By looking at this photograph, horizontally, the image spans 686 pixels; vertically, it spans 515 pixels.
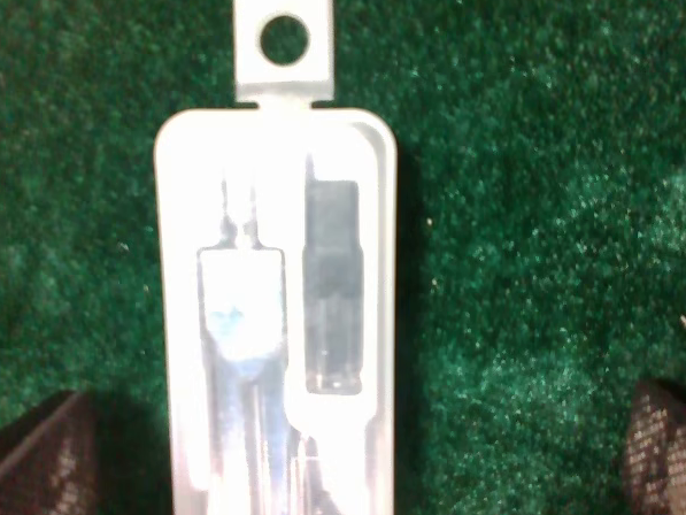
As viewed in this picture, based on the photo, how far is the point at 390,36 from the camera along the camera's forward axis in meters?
0.112

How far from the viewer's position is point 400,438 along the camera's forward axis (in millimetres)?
124

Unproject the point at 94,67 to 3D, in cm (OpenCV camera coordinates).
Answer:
(-4.1, -3.1, 11.5)

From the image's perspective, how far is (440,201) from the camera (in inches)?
4.56

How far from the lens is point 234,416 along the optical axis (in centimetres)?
11.1

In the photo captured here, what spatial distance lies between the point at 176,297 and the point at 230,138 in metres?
0.026

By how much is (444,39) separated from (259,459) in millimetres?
74

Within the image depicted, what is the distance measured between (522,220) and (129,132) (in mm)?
67

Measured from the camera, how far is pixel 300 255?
4.14 inches

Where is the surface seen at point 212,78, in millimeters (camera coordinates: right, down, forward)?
(-22, -29, 114)

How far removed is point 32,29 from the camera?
0.114m

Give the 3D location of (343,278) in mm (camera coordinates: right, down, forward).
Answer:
(0, 3, 106)

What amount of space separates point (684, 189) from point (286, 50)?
2.69 inches

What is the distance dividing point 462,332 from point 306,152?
0.043 metres

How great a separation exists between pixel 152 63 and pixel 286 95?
2.3 centimetres

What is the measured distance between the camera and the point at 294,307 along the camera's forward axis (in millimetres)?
107

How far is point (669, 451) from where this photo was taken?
0.374 ft

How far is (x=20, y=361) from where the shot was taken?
0.124 m
